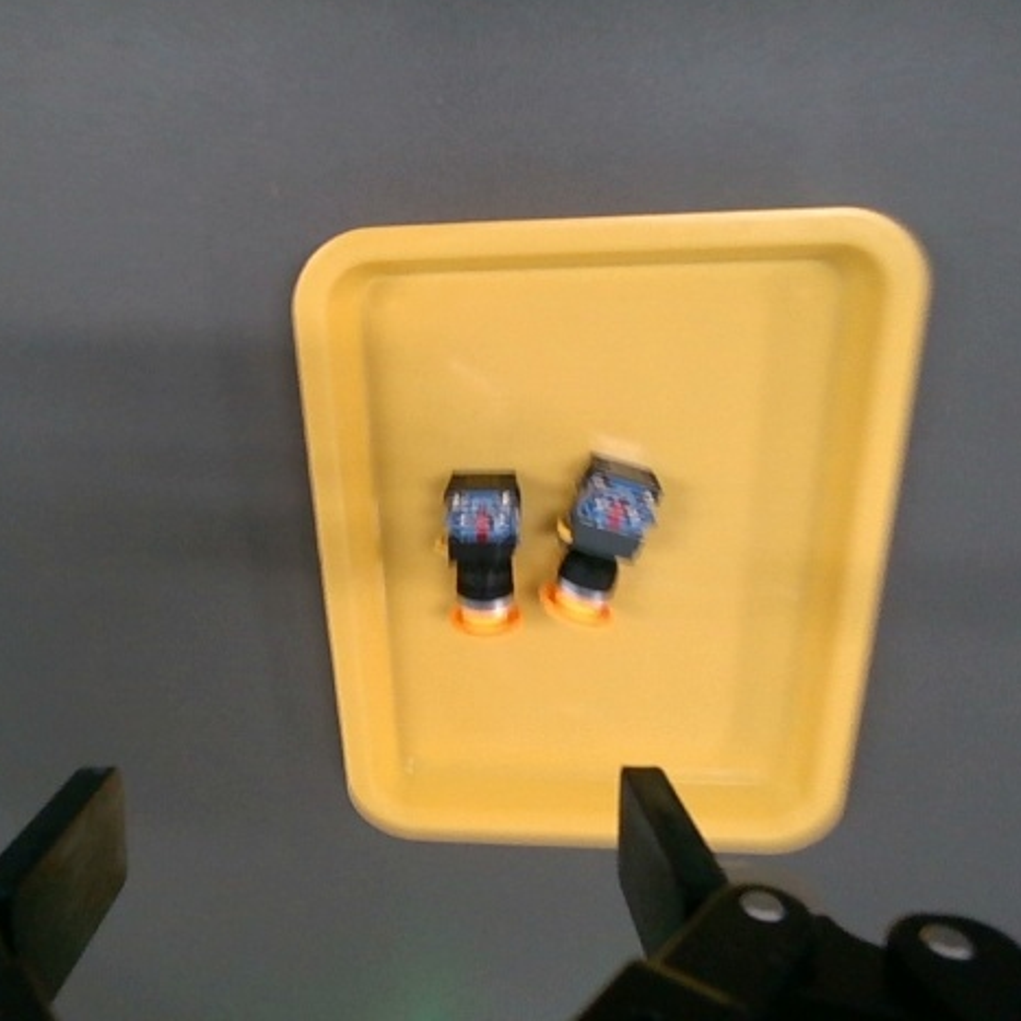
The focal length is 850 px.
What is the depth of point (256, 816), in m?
0.534
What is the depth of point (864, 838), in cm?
48.2
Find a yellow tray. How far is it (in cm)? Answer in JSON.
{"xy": [726, 348], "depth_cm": 38.8}
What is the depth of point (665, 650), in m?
0.451
